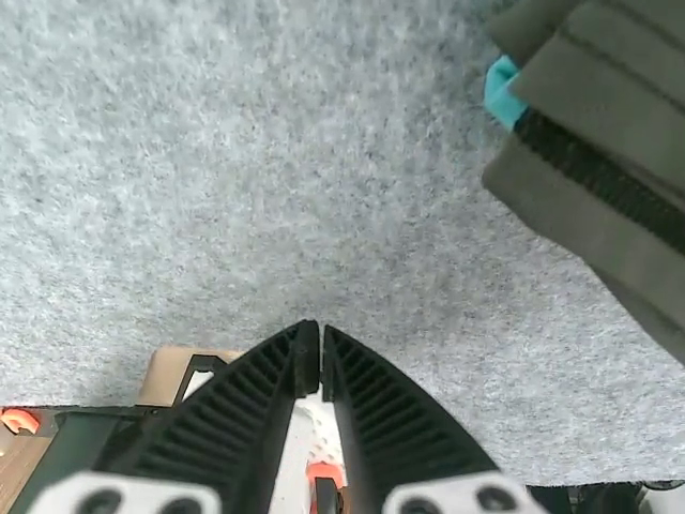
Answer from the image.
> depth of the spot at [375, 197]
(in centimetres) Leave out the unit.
16.7
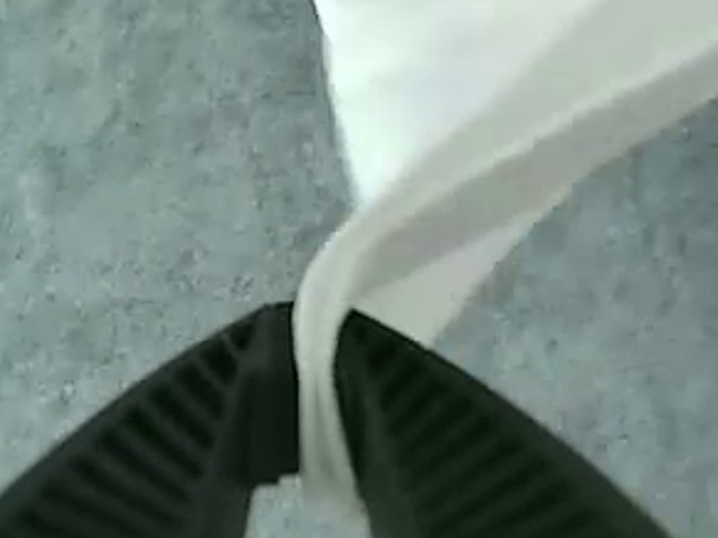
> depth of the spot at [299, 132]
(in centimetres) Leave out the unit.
27.5
